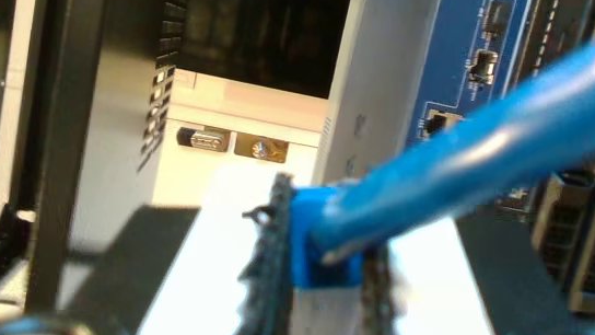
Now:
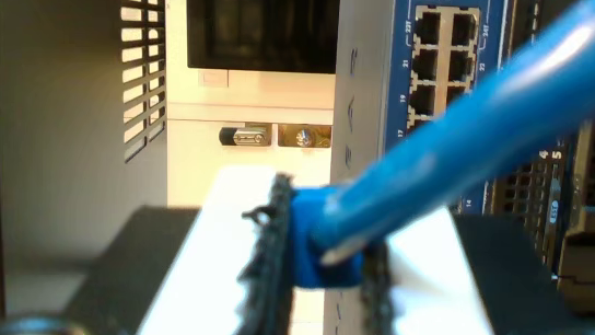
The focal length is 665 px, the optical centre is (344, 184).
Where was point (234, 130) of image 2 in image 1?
[192, 132]
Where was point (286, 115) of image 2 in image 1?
[245, 125]
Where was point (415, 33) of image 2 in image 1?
[425, 130]
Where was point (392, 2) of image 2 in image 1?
[411, 104]
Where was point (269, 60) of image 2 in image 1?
[236, 67]
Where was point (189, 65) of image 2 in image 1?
hidden
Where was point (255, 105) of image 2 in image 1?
[216, 108]
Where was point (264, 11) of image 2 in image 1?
[238, 19]
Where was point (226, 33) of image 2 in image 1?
[198, 34]
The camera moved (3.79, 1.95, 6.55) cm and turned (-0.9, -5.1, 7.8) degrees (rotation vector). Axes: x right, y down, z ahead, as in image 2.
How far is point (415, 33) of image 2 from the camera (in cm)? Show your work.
Match in image 1: (425, 130)
Lens distortion: small
Corrected for the turn = (425, 130) rotated by (0.9, 5.1, -7.8) degrees = (477, 104)
Disparity in y = 104 − 33 = 71 px
Pixels from centre = 104 − 184 = -80 px
Depth = (focal length × move down − pixels from centre × move ahead) ÷ disparity = (665 × 1.95 − (-80) × 6.55) ÷ 71 = (1296.75 − (-524)) ÷ 71 = 1820.75 ÷ 71 = 25.6 cm
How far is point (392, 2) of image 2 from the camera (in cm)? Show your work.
Match in image 1: (411, 104)
Lens distortion: small
Corrected for the turn = (411, 104) rotated by (0.9, 5.1, -7.8) degrees = (459, 80)
Disparity in y = 80 − 2 = 78 px
Pixels from centre = 80 − 184 = -104 px
Depth = (focal length × move down − pixels from centre × move ahead) ÷ disparity = (665 × 1.95 − (-104) × 6.55) ÷ 78 = (1296.75 − (-681.2)) ÷ 78 = 1977.95 ÷ 78 = 25.4 cm
